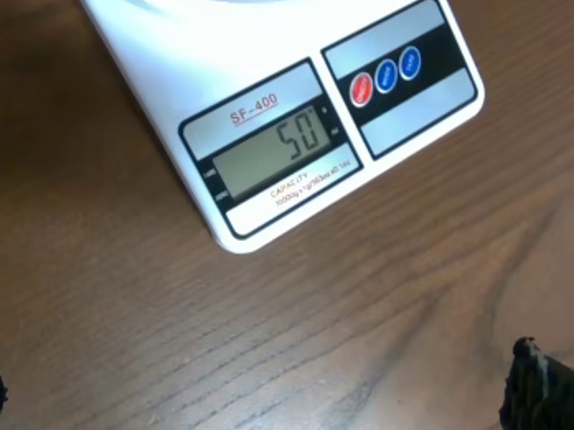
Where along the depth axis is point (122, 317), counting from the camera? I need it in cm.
22.1 cm or so.
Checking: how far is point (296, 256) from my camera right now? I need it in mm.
Depth: 246 mm.
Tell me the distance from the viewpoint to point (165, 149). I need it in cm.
The camera is 21.4 cm from point (165, 149).
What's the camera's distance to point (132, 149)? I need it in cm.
Somewhere near 22.7 cm.
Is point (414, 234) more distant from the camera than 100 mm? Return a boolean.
true
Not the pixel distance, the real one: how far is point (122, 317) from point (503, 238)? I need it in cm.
I get 19.0 cm.
